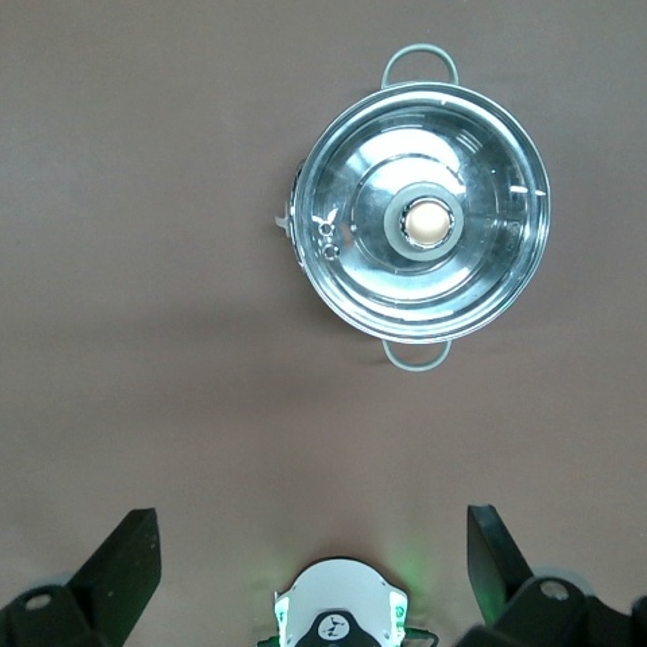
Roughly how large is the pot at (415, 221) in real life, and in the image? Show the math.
Physical size ≈ 24.0 cm
Edge pixels: (332, 309), (510, 116)
Size in pixels = √((510 - 332)² + (309 - 116)²) = 263 px
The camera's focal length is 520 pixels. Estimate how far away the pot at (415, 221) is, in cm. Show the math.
Distance from the camera = focal length × physical size / size in pixels = 520 × 24.0 / 263 = 47.5 cm
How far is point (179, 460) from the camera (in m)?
0.696
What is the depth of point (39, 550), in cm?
73.5
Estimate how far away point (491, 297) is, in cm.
51.3
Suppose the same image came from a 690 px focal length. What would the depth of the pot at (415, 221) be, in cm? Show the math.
Distance from the camera = focal length × physical size / size in pixels = 690 × 24.0 / 263 = 63.0 cm
